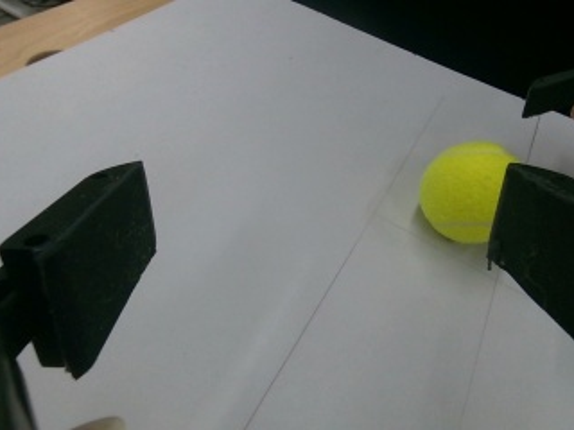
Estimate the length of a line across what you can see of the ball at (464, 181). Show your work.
Actual size: about 6.3 cm
Edge pixels: (445, 236), (479, 142)
Size in the image = sqrt((479 - 445)^2 + (236 - 142)^2) = 100 px
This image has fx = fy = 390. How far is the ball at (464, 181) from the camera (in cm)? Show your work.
Distance = focal length * actual size / size in the image = 390 * 6.3 / 100 = 24.6 cm
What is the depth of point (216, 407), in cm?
18.4
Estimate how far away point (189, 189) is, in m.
0.264
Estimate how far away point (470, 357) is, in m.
0.222
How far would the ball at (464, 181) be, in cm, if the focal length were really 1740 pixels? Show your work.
Distance = focal length * actual size / size in the image = 1740 * 6.3 / 100 = 109.6 cm
